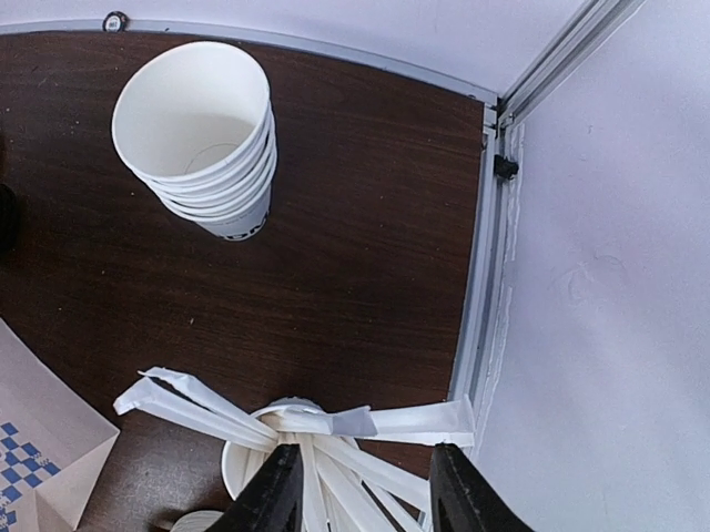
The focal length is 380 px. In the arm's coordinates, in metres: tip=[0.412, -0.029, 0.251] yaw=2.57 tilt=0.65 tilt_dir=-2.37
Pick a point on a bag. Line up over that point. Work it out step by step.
Bag: pixel (58, 442)
Going straight down, the gripper lands at: (321, 382)
Error right in the image ~ -0.218 m
Error up in the image ~ -0.056 m
Image right, in the arm's axes = (cos(yaw), sin(yaw)) = (cos(2.57), sin(2.57)) = (-0.841, 0.541)
Image up, in the arm's axes = (-sin(yaw), cos(yaw)) = (-0.541, -0.841)
Move = error right * image right + error up * image up = -0.218 * (-0.841, 0.541) + (-0.056) * (-0.541, -0.841) = (0.214, -0.071) m
New position = tip + move = (0.412, -0.029) + (0.214, -0.071) = (0.626, -0.100) m
Distance to move = sqrt(0.214**2 + (-0.071)**2) = 0.225 m
Lined up to begin with (within 0.02 m)? 0.225 >= 0.02, so no
